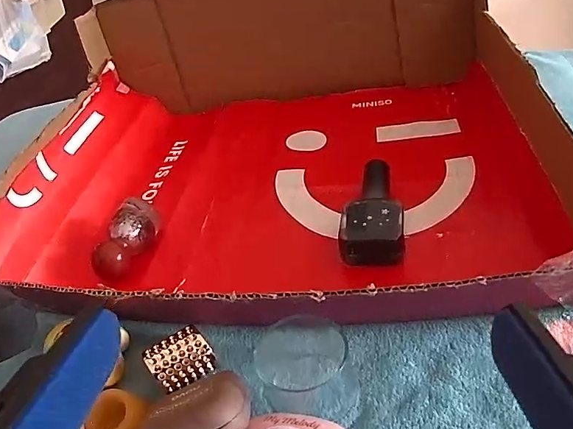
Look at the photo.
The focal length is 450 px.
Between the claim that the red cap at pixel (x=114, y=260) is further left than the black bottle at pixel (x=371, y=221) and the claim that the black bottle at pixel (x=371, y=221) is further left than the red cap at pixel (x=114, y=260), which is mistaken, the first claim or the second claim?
the second claim

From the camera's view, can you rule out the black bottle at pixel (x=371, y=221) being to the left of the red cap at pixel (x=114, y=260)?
yes

